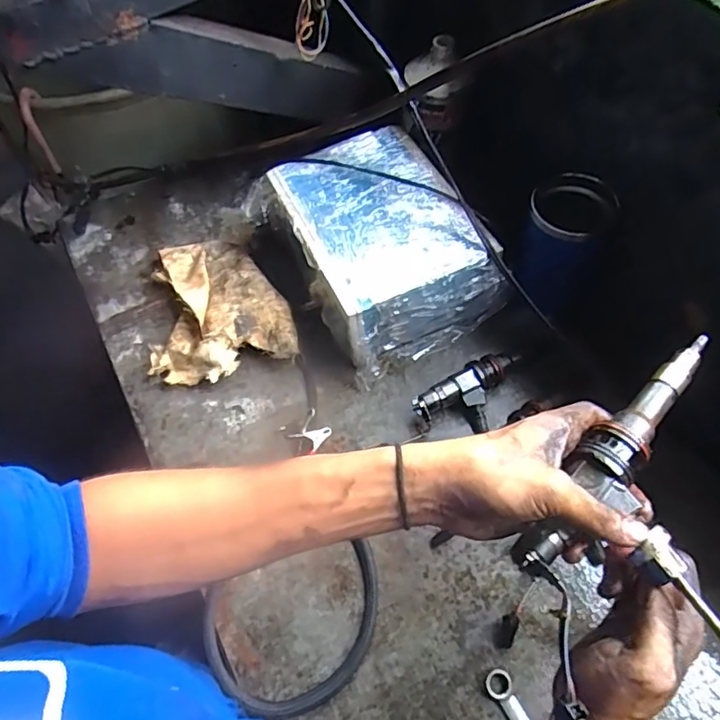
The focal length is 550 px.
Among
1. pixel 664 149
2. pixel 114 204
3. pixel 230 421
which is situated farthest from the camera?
pixel 114 204

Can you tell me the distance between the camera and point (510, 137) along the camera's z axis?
0.630 m

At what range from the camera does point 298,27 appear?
0.587 m

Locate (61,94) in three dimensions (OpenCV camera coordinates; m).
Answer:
(-0.511, -0.454, 0.938)

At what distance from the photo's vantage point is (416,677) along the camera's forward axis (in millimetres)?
497

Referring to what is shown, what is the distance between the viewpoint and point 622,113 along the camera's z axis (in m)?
0.492

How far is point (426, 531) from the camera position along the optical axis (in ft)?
1.845

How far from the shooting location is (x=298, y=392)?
658 mm

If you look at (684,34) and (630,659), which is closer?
(630,659)

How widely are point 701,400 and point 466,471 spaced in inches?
15.67

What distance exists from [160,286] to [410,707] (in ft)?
1.880

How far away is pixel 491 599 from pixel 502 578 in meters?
0.022

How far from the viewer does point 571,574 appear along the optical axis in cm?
53.0

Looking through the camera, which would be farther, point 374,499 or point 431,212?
point 431,212

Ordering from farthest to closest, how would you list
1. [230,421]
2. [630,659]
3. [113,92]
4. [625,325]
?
1. [113,92]
2. [230,421]
3. [625,325]
4. [630,659]

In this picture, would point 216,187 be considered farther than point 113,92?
No

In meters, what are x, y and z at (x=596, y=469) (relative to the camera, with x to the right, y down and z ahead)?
(0.147, 0.068, 0.340)

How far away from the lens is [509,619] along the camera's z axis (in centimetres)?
49.7

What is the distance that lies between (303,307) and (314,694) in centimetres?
41.4

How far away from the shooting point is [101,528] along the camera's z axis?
32.6 centimetres

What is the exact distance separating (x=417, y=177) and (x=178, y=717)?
571 mm

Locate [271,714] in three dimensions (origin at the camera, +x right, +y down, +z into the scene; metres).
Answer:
(-0.077, 0.310, 0.479)

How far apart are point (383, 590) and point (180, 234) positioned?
21.94 inches
